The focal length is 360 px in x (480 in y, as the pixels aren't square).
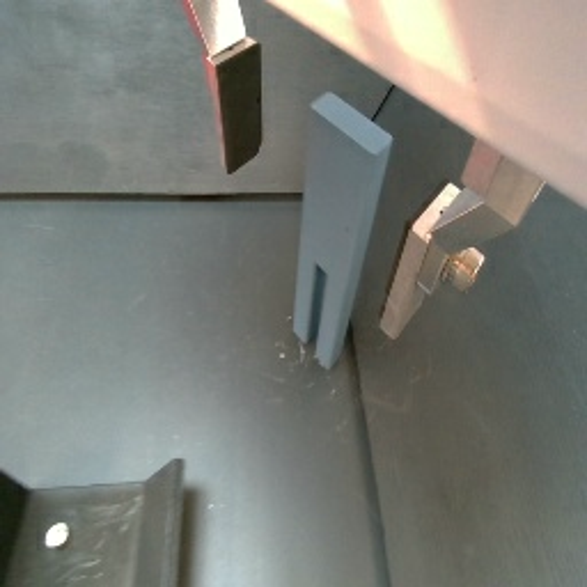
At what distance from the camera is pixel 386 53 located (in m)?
0.077

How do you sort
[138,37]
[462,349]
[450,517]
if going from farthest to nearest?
[138,37] → [462,349] → [450,517]

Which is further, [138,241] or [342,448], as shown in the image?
[138,241]

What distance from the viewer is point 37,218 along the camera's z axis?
338 millimetres

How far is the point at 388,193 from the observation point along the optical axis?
0.301 metres

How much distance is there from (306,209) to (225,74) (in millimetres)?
102

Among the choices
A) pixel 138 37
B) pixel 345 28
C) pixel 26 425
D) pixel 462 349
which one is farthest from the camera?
pixel 138 37

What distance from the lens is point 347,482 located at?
0.239m

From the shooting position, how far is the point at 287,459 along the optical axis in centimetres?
24.5

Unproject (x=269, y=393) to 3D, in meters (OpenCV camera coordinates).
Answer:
(-0.013, 0.054, 0.267)

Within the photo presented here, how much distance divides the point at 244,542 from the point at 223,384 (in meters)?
0.083

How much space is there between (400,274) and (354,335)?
0.532 feet

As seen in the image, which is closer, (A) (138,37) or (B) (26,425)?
(B) (26,425)

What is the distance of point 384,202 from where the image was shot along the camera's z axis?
301 millimetres

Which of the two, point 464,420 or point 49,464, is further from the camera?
point 49,464

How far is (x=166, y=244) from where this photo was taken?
33.0 centimetres

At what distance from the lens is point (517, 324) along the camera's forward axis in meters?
0.201

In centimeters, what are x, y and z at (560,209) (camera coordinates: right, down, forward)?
(15.8, -3.7, 20.5)

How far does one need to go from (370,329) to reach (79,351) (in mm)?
224

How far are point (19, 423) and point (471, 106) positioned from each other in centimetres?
30.2

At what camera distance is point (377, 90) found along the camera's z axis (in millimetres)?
342

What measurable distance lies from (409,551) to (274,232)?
223mm

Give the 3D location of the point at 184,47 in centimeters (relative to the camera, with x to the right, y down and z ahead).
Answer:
(-9.4, -17.2, 32.8)
